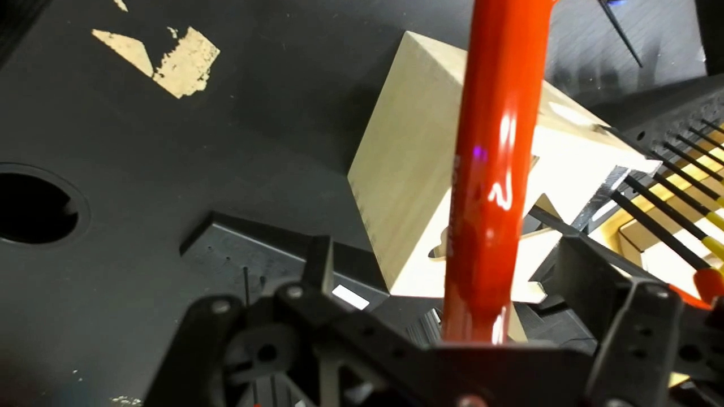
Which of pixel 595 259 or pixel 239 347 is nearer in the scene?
pixel 239 347

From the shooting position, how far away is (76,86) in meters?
0.287

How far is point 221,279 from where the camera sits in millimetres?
411

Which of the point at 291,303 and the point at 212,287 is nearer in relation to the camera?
the point at 291,303

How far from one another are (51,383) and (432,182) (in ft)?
1.662

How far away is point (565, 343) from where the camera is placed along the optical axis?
212.8 cm

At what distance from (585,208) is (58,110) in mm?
380

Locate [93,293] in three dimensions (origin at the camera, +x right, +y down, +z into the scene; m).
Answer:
(-0.266, 0.087, 0.407)

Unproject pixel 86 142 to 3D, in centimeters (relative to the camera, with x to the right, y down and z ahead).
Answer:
(-21.0, -4.7, 31.3)

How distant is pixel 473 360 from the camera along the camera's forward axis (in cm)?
9.1

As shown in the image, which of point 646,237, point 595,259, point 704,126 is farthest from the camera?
point 646,237

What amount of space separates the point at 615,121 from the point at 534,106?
35.2cm

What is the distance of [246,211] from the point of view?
0.388 metres

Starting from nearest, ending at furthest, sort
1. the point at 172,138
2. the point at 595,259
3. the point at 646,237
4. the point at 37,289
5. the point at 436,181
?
the point at 595,259 < the point at 436,181 < the point at 172,138 < the point at 37,289 < the point at 646,237

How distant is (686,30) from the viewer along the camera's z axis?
38.1cm

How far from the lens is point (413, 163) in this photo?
0.277 metres

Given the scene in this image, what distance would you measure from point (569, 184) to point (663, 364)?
212mm

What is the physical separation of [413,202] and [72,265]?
0.324 metres

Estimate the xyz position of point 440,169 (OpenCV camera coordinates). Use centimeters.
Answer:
(4.4, -2.1, 24.6)

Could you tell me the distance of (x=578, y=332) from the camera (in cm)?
207.7

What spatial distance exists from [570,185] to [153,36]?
0.295 m

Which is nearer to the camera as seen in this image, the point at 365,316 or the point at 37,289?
the point at 365,316

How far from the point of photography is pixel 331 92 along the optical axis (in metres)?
0.333
